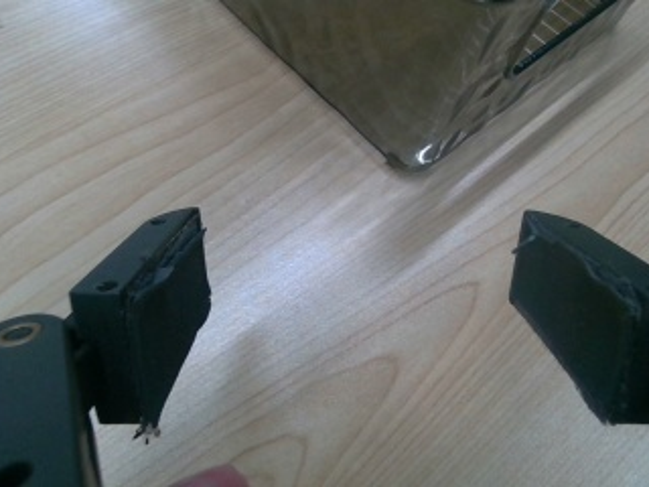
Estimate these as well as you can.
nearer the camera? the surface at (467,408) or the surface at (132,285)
Comparing the surface at (467,408) with the surface at (132,285), the nearer to the camera is the surface at (132,285).
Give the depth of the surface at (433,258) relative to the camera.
The distance between the lens and the surface at (433,258) is 155 mm.
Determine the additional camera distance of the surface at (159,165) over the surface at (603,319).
The depth of the surface at (159,165) exceeds that of the surface at (603,319) by 91 mm.
